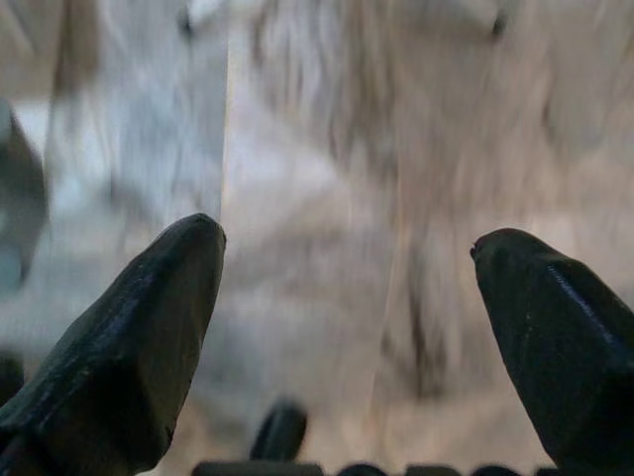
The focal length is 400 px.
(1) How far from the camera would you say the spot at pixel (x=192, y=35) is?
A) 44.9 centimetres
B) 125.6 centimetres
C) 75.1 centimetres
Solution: C
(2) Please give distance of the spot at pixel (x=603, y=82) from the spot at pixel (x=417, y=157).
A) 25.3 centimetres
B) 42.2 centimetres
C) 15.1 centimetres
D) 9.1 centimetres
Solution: B
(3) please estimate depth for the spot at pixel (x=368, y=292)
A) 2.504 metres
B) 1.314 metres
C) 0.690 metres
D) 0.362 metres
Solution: C
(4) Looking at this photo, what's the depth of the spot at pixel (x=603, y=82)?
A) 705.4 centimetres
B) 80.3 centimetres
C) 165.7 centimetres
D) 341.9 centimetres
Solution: B
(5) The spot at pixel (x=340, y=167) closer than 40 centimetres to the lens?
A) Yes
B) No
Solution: B
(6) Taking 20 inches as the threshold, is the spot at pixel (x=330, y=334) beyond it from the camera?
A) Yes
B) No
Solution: A
